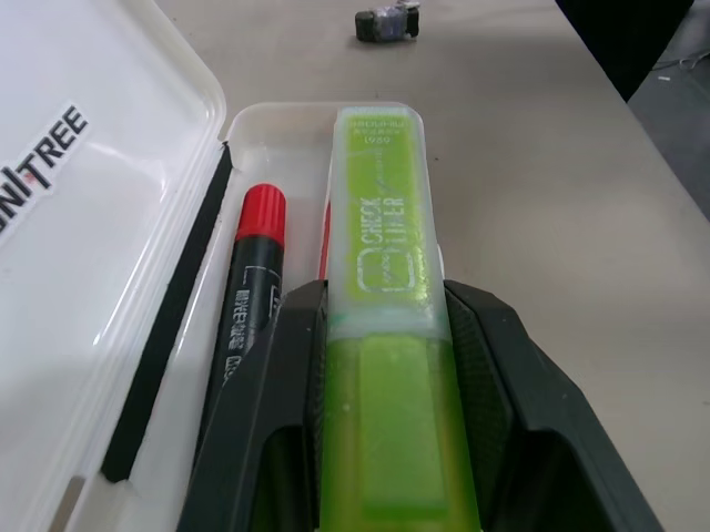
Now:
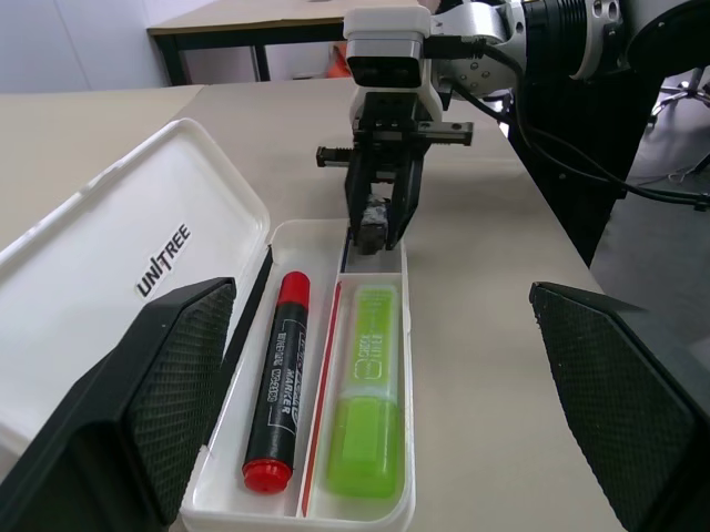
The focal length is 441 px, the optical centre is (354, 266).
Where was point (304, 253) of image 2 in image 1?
[279, 155]
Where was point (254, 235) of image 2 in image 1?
[203, 127]
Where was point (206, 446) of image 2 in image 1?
[127, 476]
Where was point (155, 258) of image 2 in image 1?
[14, 169]
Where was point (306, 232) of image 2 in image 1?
[281, 122]
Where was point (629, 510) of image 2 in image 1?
on the gripper
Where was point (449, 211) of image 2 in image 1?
[480, 96]
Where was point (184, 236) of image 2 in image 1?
[75, 129]
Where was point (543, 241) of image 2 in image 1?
[611, 143]
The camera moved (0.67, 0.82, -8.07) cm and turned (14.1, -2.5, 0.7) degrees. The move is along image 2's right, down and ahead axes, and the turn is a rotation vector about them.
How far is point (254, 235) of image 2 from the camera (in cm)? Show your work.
Match in image 1: (203, 127)
Lens distortion: small
Without the rotation = (203, 127) rotated by (-14.1, 2.5, -0.7) degrees = (229, 243)
Disparity in x = 229 - 254 = -25 px
Pixels from centre = 229 - 354 = -125 px
Depth = (focal length * move right - pixels from centre * move ahead) / disparity = (441 * 0.67 - (-125) * (-8.07)) / (-25) = (295.47 - 1008.75) / (-25) = -713.28 / (-25) = 28.5 cm
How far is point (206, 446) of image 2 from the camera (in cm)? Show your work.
Match in image 1: (127, 476)
Lens distortion: small
Without the rotation = (127, 476) rotated by (-14.1, 2.5, -0.7) degrees = (119, 626)
Disparity in y = 626 - 446 = 180 px
Pixels from centre = 626 - 266 = 360 px
Depth = (focal length * move down - pixels from centre * move ahead) / disparity = (441 * 0.82 - 360 * (-8.07)) / 180 = (361.62 - (-2905.2)) / 180 = 3266.82 / 180 = 18.1 cm
